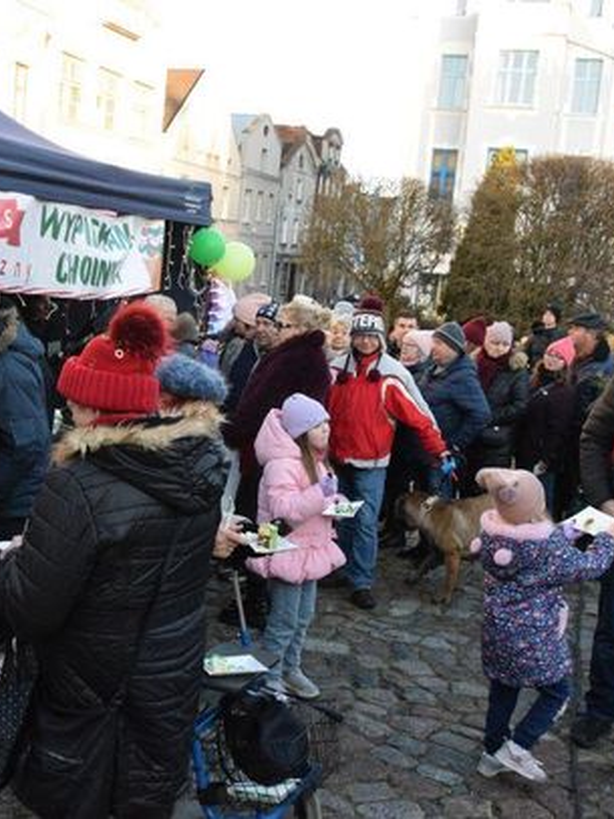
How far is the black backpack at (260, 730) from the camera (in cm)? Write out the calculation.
Opposite edges: (263, 687), (263, 784)
True size ≈ 29.6 cm
Size in pixels = 784 − 687 = 97 px
Focal length ≈ 940 px
Distance from the camera = focal length × true size / size in pixels = 940 × 29.6 / 97 = 286.8 cm
